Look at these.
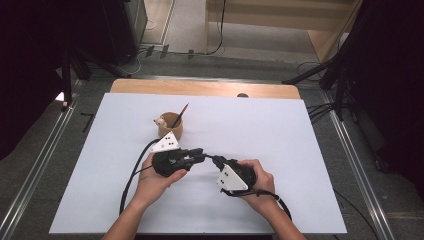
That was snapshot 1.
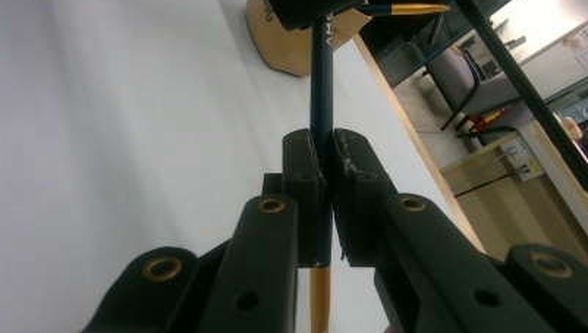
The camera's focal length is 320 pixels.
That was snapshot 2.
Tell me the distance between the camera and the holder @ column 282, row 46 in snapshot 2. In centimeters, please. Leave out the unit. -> 24.4
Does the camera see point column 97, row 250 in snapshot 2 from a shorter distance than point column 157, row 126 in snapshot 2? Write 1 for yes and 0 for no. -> 1
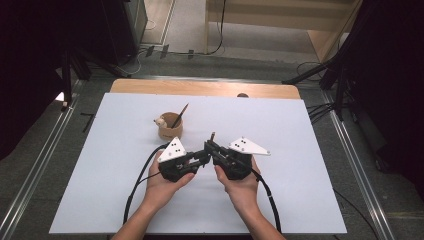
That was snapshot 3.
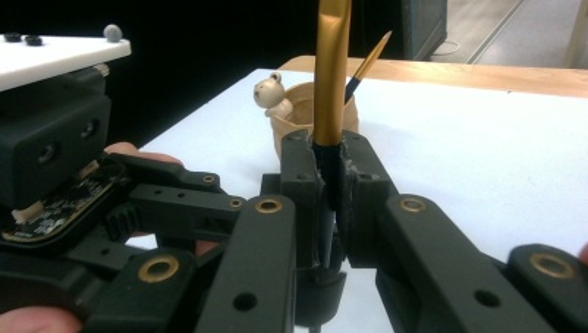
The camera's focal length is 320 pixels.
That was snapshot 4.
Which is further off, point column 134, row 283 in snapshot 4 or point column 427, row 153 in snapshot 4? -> point column 427, row 153 in snapshot 4
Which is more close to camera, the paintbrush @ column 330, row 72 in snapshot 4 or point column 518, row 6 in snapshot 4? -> paintbrush @ column 330, row 72 in snapshot 4
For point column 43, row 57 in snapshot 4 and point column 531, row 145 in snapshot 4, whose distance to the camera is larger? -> point column 531, row 145 in snapshot 4
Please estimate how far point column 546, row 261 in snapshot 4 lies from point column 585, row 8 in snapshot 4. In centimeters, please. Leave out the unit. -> 159.1
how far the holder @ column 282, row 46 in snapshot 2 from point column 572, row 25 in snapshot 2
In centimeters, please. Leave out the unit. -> 429.3
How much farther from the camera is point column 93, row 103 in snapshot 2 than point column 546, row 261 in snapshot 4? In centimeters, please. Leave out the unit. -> 8.5
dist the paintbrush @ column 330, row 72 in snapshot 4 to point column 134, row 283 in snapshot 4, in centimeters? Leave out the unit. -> 8.1
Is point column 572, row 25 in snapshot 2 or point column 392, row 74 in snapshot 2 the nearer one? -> point column 392, row 74 in snapshot 2
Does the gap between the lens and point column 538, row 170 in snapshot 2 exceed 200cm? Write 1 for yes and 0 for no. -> 0
